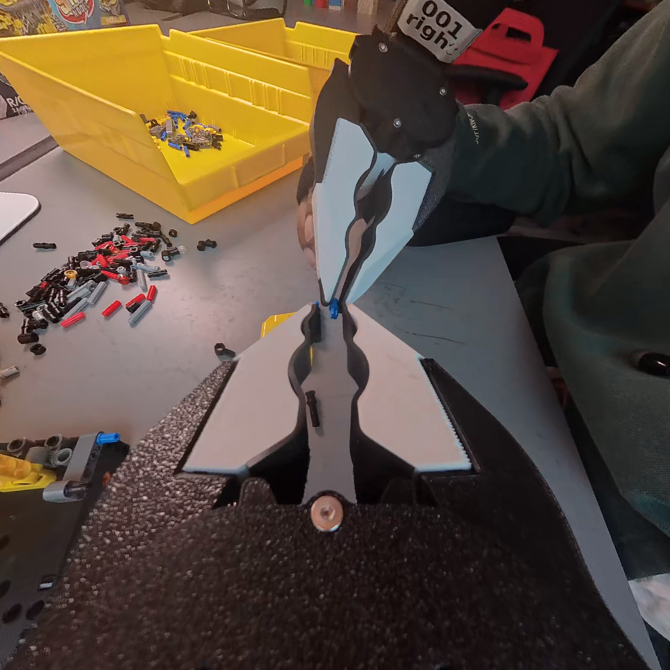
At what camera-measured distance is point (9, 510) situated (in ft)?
0.425

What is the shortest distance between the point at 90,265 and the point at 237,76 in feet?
1.028

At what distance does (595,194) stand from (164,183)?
0.433 metres

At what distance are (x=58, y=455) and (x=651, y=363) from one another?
31.6 cm

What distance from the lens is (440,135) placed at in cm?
17.2

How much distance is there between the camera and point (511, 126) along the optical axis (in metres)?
0.276

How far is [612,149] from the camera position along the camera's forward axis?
0.258m

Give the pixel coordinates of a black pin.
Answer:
(312, 408)

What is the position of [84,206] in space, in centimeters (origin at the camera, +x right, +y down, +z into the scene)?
(-27.7, -14.2, 31.0)

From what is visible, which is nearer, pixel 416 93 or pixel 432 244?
pixel 416 93

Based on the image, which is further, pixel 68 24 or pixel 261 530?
pixel 68 24

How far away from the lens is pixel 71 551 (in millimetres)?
124

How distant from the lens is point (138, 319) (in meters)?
0.227

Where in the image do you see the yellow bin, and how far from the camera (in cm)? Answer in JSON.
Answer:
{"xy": [109, 90], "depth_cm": 38.9}

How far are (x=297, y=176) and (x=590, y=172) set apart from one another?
12.92 inches

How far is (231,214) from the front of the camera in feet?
1.048

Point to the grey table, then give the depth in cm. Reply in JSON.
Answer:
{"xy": [217, 308], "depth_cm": 24.0}

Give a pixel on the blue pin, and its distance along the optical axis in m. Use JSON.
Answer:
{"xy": [334, 309], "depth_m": 0.158}

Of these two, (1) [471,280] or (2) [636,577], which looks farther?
(1) [471,280]

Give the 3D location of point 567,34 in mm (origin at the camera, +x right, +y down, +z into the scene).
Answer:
(657, -848, 793)

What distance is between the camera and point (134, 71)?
40.0 centimetres
